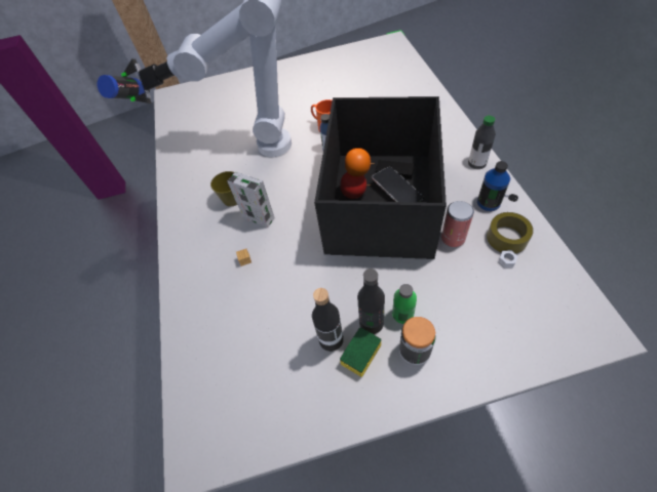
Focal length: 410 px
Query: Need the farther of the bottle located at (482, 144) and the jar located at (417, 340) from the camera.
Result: The bottle sits farther back.
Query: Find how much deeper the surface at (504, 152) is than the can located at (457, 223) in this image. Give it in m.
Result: About 1.57 m.
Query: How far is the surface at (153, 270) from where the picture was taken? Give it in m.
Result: About 2.31 m from the camera.
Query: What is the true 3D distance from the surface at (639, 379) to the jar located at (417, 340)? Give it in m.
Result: ~1.50 m
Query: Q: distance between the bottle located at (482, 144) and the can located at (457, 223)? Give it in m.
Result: Somewhere around 0.31 m.
